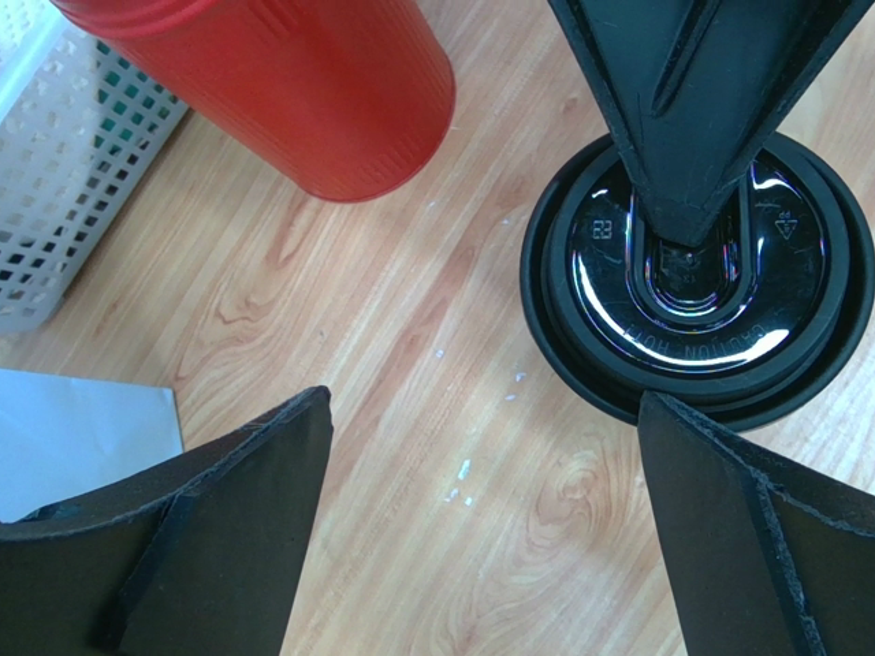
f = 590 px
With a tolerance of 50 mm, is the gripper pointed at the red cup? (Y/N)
N
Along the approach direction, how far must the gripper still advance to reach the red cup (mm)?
132 mm
